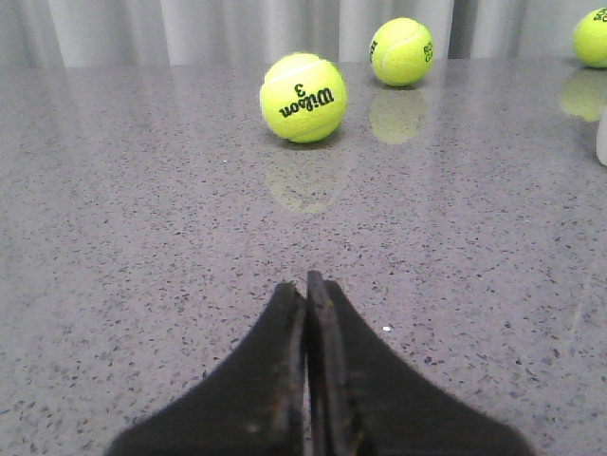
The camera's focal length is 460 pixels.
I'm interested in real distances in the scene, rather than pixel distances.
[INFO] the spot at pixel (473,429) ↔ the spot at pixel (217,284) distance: 17.6 cm
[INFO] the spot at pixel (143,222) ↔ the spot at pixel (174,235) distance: 2.7 cm
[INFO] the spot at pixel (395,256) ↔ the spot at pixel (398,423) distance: 18.0 cm
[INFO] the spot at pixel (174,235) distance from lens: 26.4 cm
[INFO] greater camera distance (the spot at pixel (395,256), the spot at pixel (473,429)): The spot at pixel (395,256)
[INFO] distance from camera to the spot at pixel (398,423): 6.2 cm
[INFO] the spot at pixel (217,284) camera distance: 22.4 cm
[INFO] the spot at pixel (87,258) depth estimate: 24.8 cm
